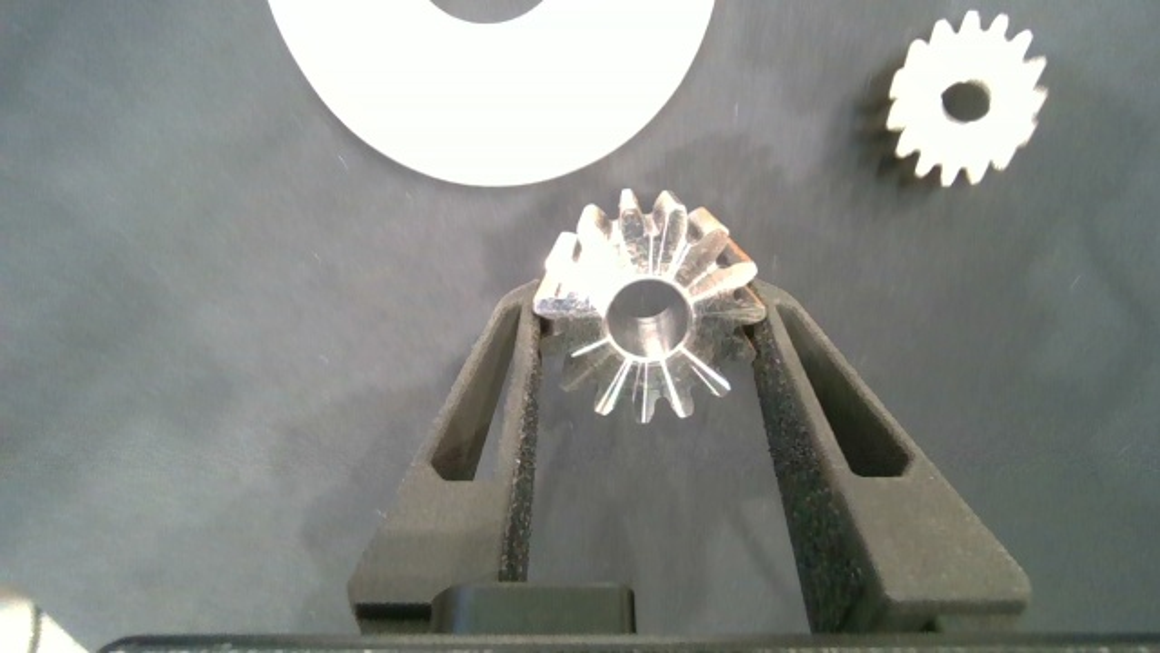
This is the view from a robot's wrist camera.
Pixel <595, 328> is nine centimetres above the tabletop.
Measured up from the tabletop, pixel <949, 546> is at thirteen centimetres.
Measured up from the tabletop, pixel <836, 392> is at ten centimetres.
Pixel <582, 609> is fourteen centimetres above the tabletop.
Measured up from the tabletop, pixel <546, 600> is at fourteen centimetres.
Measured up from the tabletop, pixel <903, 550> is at thirteen centimetres.
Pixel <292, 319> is zero centimetres above the tabletop.
